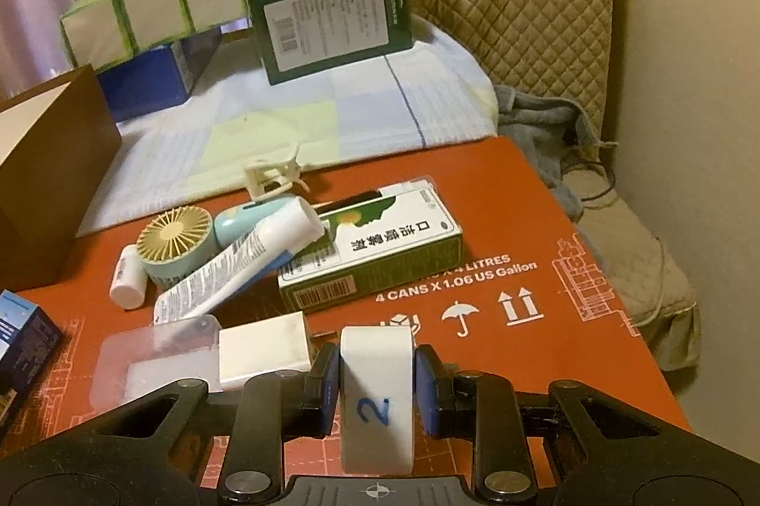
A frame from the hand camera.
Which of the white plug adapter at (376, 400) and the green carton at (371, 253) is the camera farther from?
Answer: the green carton
